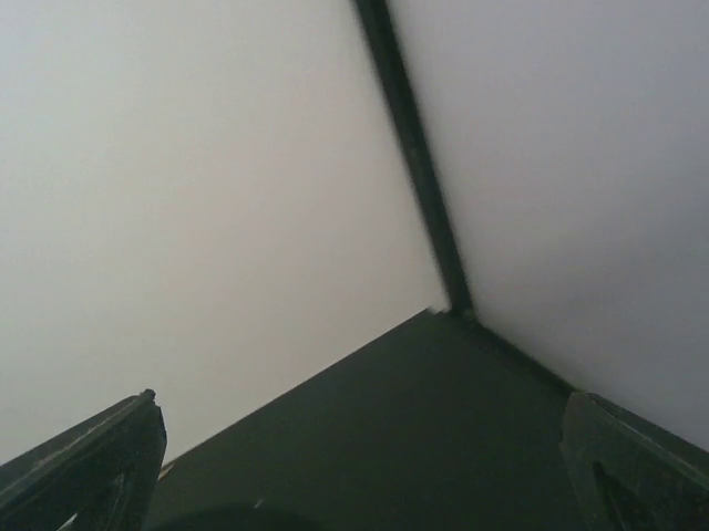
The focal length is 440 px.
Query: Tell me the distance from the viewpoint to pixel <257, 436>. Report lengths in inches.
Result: 21.3 in
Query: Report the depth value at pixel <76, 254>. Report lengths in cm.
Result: 43.5 cm
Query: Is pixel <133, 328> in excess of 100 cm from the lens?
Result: No
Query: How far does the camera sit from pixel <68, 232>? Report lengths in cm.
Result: 42.5 cm
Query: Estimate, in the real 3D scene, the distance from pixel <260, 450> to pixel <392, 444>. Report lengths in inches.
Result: 6.6 in
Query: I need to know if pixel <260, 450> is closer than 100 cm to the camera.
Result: Yes
